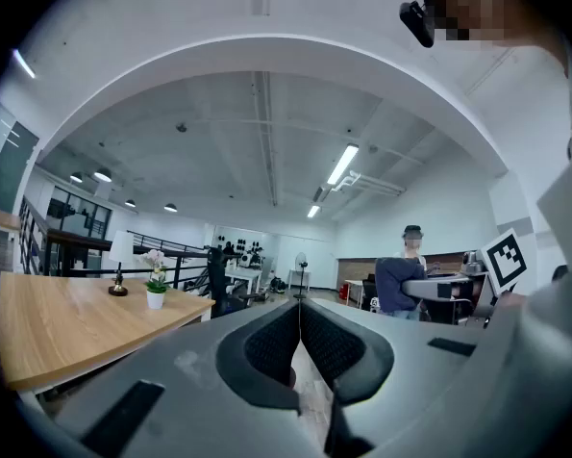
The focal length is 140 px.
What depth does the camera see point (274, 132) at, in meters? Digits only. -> 2.39
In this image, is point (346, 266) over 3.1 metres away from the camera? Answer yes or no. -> Yes.
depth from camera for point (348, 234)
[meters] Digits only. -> 4.74
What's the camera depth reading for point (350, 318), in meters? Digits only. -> 0.07
